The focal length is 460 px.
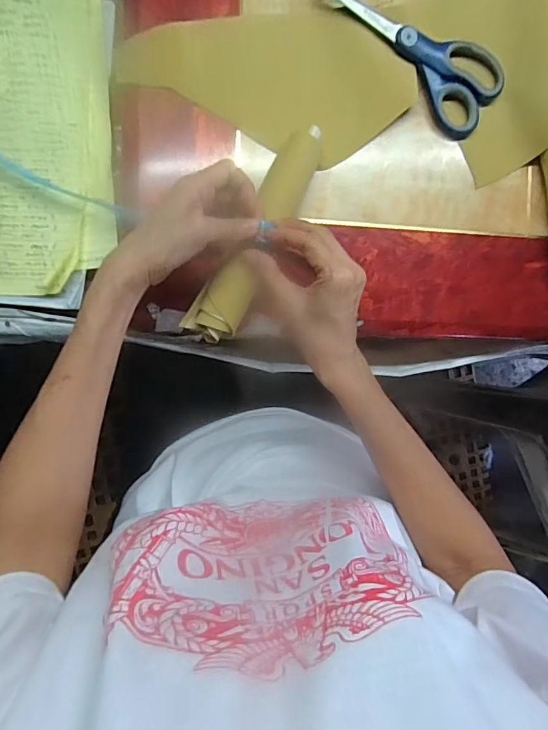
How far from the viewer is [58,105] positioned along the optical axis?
1.424 ft

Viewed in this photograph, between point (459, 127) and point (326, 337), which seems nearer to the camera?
point (326, 337)

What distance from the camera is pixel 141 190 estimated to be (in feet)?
1.37

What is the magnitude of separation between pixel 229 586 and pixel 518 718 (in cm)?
15.6

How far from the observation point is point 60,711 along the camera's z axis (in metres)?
0.21

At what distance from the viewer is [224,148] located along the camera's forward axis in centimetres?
41.7

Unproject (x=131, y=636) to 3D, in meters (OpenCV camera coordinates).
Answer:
(-0.067, 0.129, 0.220)

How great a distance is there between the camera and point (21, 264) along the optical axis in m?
0.42

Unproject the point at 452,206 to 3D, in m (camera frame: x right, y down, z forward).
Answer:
(0.174, -0.155, 0.436)

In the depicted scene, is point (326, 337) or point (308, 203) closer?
point (326, 337)

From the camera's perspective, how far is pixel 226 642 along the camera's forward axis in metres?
0.23

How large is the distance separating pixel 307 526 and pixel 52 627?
0.528 ft

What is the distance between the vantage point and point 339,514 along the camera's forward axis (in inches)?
12.72

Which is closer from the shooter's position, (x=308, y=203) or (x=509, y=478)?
(x=308, y=203)

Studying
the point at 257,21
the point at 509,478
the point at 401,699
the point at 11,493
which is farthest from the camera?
the point at 509,478

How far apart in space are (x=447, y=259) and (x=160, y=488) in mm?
355

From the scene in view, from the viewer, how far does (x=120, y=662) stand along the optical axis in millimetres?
209

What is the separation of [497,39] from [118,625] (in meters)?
0.56

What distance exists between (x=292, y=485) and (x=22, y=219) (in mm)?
345

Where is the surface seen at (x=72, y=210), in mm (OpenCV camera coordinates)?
(-185, -142, 426)

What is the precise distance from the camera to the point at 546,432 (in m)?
0.77

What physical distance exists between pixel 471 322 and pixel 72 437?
1.211 feet

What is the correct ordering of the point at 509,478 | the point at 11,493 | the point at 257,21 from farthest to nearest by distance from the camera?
the point at 509,478
the point at 257,21
the point at 11,493
